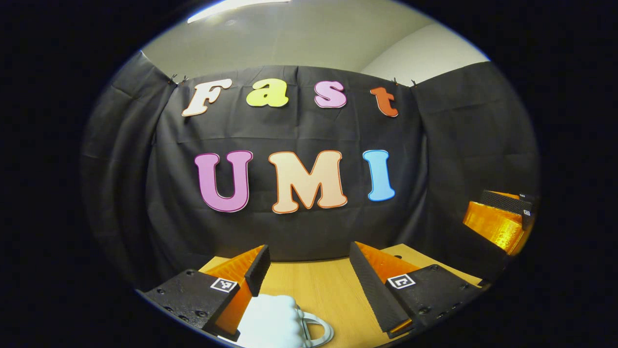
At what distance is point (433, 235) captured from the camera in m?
0.614

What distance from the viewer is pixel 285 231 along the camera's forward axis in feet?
2.205

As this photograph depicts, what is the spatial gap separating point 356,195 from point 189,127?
96.8 cm

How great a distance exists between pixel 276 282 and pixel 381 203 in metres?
0.654

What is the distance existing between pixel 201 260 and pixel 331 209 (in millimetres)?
860

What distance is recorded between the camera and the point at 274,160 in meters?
0.663

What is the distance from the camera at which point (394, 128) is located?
775mm

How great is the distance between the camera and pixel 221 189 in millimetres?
642

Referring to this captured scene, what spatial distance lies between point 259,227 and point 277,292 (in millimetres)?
348

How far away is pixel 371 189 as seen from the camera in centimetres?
73.8

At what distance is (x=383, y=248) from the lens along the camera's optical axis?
721 millimetres

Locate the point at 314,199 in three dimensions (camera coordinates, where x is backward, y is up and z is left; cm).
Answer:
(-68.9, -12.9, -2.5)

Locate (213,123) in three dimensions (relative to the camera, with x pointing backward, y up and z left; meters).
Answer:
(-0.644, 0.291, 0.482)

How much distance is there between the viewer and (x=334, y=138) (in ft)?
2.376

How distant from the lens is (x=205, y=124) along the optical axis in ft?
2.089

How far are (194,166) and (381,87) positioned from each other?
3.922 feet

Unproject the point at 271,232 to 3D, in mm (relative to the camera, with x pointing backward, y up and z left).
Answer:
(-667, -309, 174)

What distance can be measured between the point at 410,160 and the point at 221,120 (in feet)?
3.477
